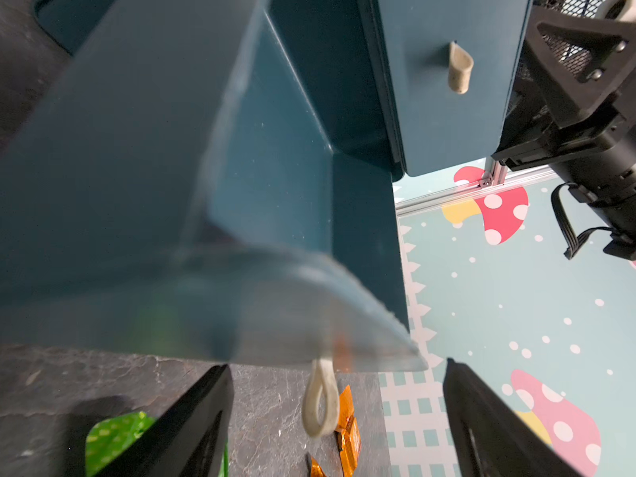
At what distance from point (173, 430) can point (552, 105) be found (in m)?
0.255

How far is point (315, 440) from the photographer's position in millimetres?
295

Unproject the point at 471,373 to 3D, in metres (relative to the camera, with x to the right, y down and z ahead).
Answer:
(0.049, 0.040, 0.083)

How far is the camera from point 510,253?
0.691 m

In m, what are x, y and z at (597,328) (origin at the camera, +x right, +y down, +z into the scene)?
(0.618, 0.188, 0.554)

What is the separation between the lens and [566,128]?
18.6 cm

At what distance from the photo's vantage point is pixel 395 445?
0.631 metres

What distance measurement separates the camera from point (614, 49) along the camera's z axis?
15.8cm

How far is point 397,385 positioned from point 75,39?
773 mm

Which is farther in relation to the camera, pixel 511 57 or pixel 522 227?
pixel 522 227

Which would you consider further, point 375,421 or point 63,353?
point 375,421

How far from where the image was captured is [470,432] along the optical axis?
3.13 inches

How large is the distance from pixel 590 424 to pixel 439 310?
337 millimetres

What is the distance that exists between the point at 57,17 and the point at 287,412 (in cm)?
29.2

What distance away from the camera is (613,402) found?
0.501m

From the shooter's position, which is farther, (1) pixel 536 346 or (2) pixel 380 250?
(1) pixel 536 346

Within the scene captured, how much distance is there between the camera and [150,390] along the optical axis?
0.472 feet

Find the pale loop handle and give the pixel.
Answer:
(320, 403)
